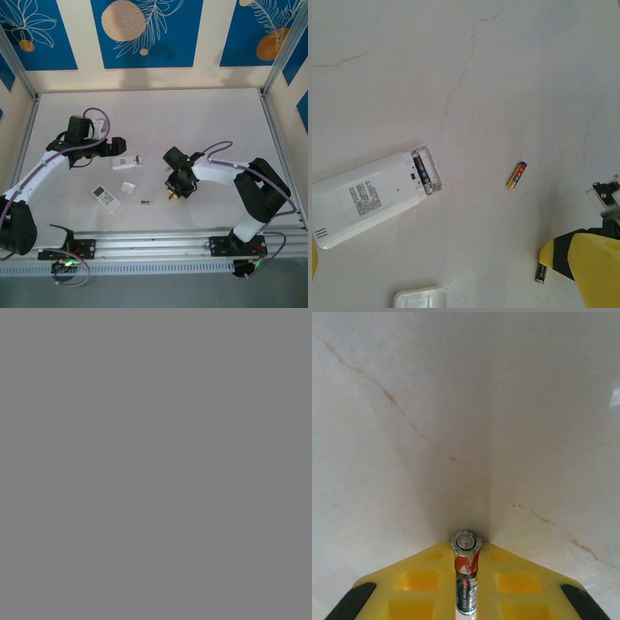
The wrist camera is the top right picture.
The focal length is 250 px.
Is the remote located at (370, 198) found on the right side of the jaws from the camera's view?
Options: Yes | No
No
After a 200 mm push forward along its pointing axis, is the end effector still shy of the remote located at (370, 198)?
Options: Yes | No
No
